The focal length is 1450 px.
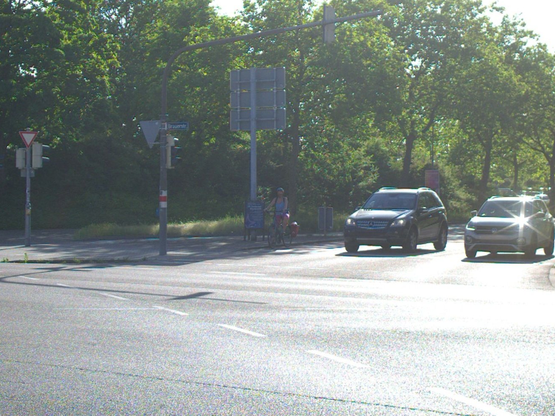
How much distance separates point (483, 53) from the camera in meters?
73.5

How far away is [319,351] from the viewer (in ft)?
43.3

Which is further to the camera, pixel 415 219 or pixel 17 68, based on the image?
pixel 17 68

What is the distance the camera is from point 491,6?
246 feet

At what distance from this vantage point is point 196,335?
14.6 metres

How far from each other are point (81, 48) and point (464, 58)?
1174 inches

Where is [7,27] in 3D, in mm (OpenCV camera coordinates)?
(-10127, -6753, 54092)

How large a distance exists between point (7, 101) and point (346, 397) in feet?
164

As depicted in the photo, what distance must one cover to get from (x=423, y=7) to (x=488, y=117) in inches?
311

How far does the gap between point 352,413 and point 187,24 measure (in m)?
64.2

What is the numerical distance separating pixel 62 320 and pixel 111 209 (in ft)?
144

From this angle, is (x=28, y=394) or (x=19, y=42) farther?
(x=19, y=42)

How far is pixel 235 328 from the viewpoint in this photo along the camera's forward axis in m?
15.2

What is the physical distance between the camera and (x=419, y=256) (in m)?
34.6

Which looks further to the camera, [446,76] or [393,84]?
[446,76]

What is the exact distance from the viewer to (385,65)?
59.0 meters

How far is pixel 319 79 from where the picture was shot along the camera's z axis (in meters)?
59.4

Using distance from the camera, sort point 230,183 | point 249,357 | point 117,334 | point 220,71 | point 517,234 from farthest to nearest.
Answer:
point 230,183 → point 220,71 → point 517,234 → point 117,334 → point 249,357

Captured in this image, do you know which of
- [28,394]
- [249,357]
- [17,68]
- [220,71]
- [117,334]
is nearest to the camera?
[28,394]

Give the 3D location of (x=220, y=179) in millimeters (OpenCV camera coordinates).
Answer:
(-2723, -1377, 69494)

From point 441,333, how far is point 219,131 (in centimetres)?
5841

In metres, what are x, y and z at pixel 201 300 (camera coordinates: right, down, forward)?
(-1.02, 1.24, 19.49)

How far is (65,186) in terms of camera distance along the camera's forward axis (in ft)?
202
